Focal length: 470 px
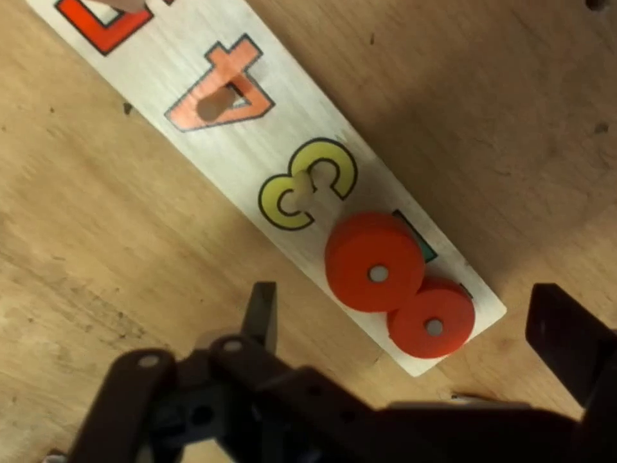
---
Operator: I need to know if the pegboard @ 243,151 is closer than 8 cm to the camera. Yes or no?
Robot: no
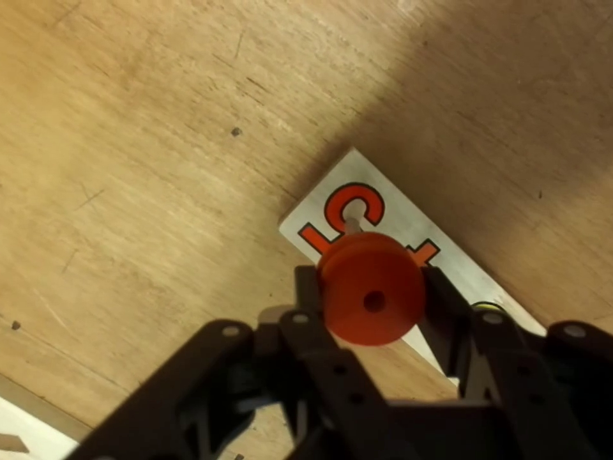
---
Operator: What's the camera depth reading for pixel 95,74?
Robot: 21.3 cm
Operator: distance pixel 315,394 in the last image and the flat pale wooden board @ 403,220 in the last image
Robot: 15.1 cm
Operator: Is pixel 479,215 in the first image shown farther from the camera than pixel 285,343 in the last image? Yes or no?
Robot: yes
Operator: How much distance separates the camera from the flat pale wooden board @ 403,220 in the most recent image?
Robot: 23.0 cm
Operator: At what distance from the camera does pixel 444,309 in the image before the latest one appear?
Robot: 18.8 cm
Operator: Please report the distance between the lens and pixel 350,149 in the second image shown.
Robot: 21.9 cm
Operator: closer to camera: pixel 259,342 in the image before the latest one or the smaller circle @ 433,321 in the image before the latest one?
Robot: pixel 259,342 in the image before the latest one
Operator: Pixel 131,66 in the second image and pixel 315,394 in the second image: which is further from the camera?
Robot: pixel 131,66 in the second image
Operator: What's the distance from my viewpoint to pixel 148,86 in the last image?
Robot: 21.4 cm
